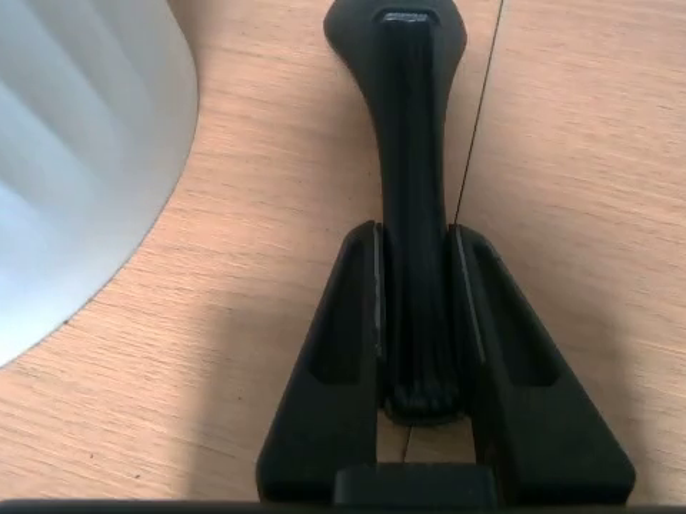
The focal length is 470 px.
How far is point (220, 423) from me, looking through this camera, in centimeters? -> 12.4 centimeters
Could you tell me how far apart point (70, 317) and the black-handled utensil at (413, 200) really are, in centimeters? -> 10.4 centimeters
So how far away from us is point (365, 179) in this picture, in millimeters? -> 151 millimeters
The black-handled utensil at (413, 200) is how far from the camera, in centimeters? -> 13.1 centimeters
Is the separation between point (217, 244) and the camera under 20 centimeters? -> yes
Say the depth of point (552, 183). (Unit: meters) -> 0.154 meters
